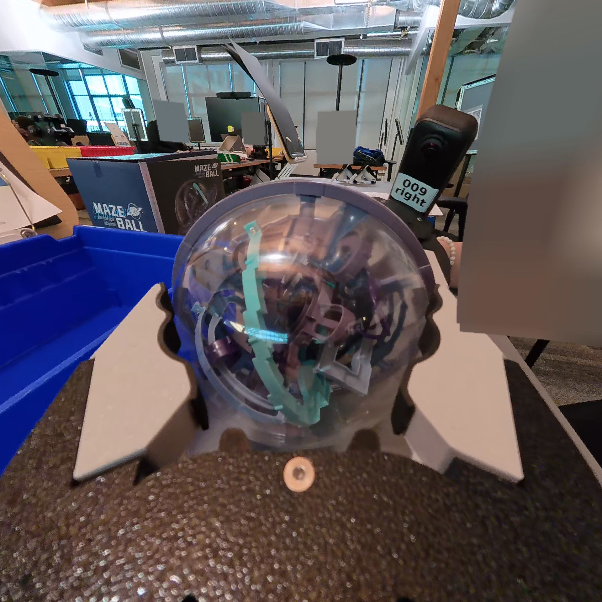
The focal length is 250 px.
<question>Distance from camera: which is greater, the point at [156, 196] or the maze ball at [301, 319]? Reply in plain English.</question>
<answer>Between the point at [156, 196] and the maze ball at [301, 319], the object deeper in the scene is the point at [156, 196].</answer>
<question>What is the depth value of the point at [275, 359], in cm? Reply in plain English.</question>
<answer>The point at [275, 359] sits 12.1 centimetres from the camera.</answer>
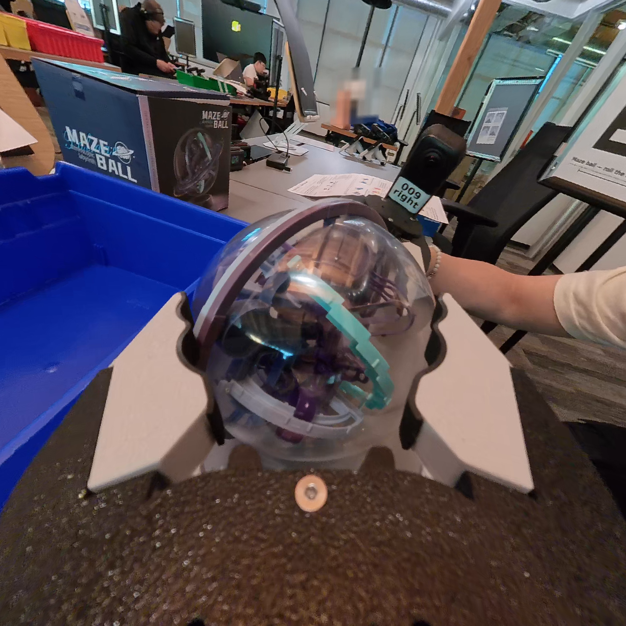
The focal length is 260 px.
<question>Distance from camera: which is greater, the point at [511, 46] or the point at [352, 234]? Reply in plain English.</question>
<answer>Between the point at [511, 46] and the point at [352, 234], the object deeper in the scene is the point at [511, 46].</answer>
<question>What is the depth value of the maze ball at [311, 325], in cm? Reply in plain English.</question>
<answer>The maze ball at [311, 325] sits 11.5 centimetres from the camera.</answer>
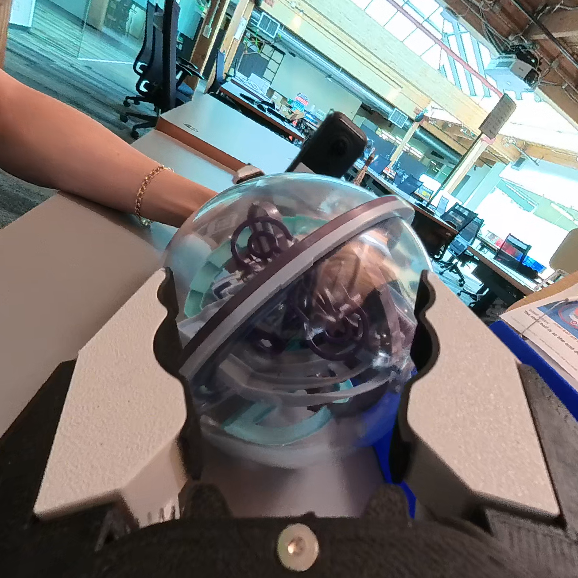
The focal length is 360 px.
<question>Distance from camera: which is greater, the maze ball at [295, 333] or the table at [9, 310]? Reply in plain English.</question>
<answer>Between the maze ball at [295, 333] and the table at [9, 310], the object deeper in the scene is the table.</answer>
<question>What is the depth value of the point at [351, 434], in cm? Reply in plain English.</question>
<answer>The point at [351, 434] sits 15.7 centimetres from the camera.</answer>
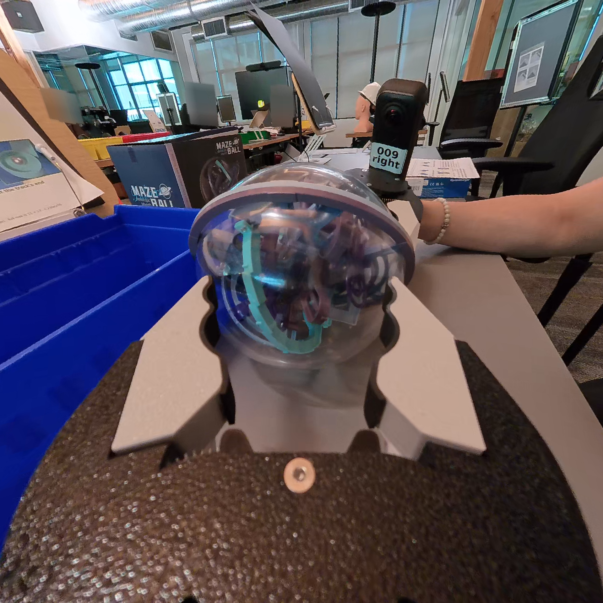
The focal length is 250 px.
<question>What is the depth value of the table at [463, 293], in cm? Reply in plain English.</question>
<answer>The table at [463, 293] sits 30.1 centimetres from the camera.</answer>
